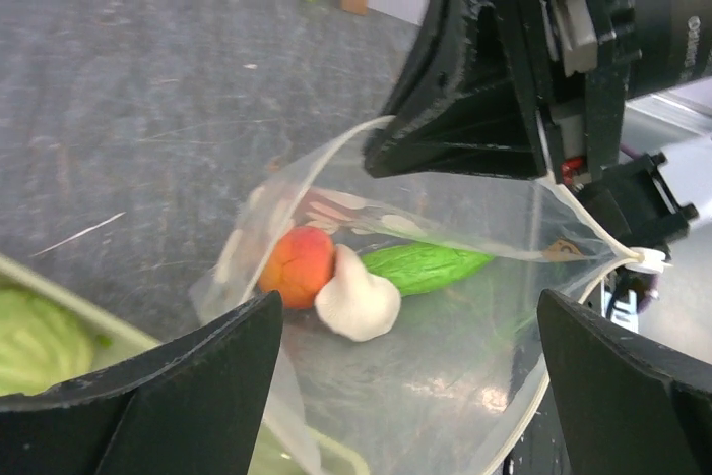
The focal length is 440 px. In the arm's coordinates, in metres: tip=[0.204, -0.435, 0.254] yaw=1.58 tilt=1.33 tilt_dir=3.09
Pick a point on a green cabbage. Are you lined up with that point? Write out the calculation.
Green cabbage: pixel (37, 348)
Where the gripper would land, going straight down: (347, 390)
Gap right in the image ≈ -0.188 m
Gap up in the image ≈ 0.008 m
Image right, in the arm's axes = (cos(yaw), sin(yaw)) = (cos(1.58), sin(1.58)) = (-0.009, 1.000)
Image up, in the arm's axes = (-sin(yaw), cos(yaw)) = (-1.000, -0.009)
Move = gap right × image right + gap up × image up = -0.188 × (-0.009, 1.000) + 0.008 × (-1.000, -0.009) = (-0.006, -0.188) m
Target = tip + move = (0.204, -0.435) + (-0.006, -0.188) = (0.198, -0.623) m
Length of the move = √((-0.006)² + (-0.188)²) = 0.188 m
Lined up (within 0.02 m)? 0.188 ≥ 0.02, so no
